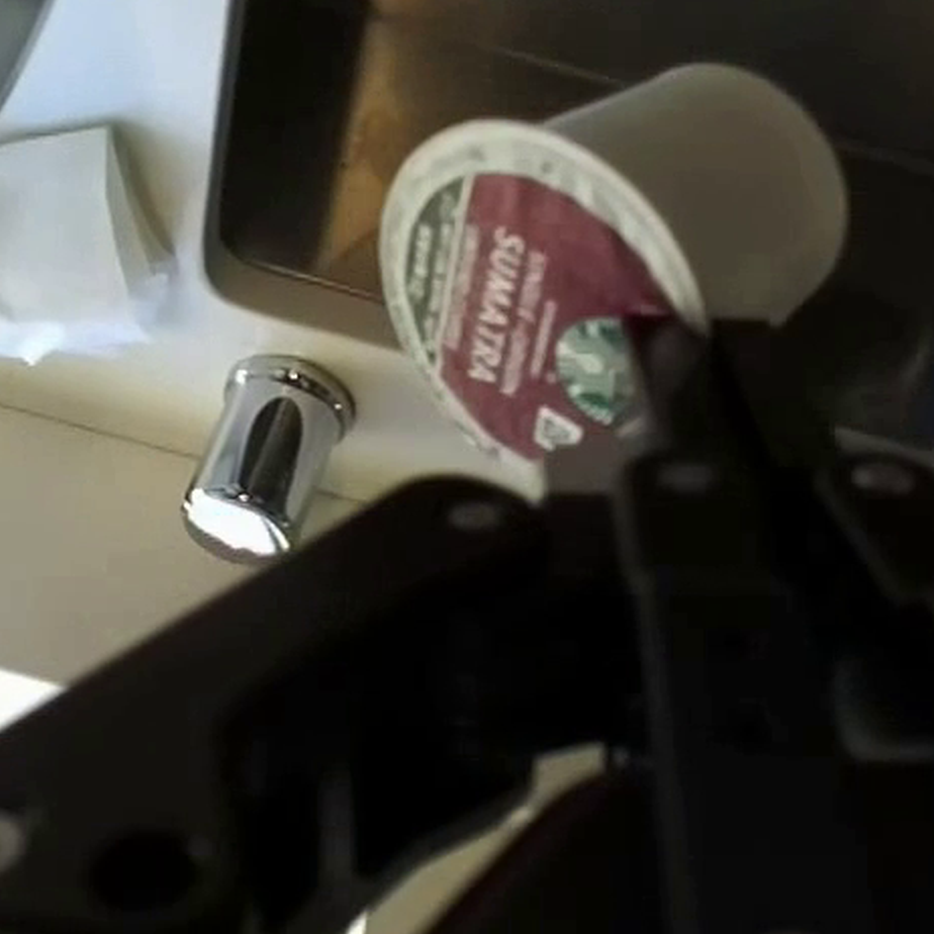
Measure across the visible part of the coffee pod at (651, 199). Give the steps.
Actual size ≈ 6.4 cm
Edge pixels: (408, 352), (801, 107)
Size in pixels = √((801 − 408)² + (352 − 107)²) = 463 px
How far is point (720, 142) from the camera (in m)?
0.190
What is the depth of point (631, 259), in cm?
16.9
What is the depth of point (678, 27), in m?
0.581
